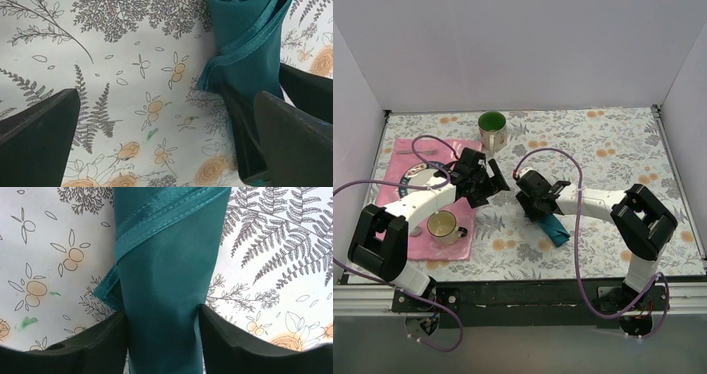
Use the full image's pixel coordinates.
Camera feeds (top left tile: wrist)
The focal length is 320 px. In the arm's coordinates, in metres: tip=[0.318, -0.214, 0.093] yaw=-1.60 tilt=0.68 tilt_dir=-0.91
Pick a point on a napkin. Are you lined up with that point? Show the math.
Napkin: pixel (251, 22)
Where the gripper would land if lowered vertically: (107, 45)
Gap right in the picture ≈ 0.091 m
Gap up in the picture ≈ 0.010 m
Picture right, in the arm's axes = (cos(yaw), sin(yaw)) = (cos(-1.60), sin(-1.60)) = (-0.029, -1.000)
Picture up, in the arm's axes = (-sin(yaw), cos(yaw)) = (1.000, -0.029)
Move = gap right * picture right + gap up * picture up = 0.091 * (-0.029, -1.000) + 0.010 * (1.000, -0.029) = (0.007, -0.091) m
Goal = tip + move = (0.318, -0.214) + (0.007, -0.091) = (0.325, -0.305) m
Length of the move = sqrt(0.007^2 + (-0.091)^2) = 0.091 m
Lined up (within 0.02 m)? 0.091 >= 0.02, so no
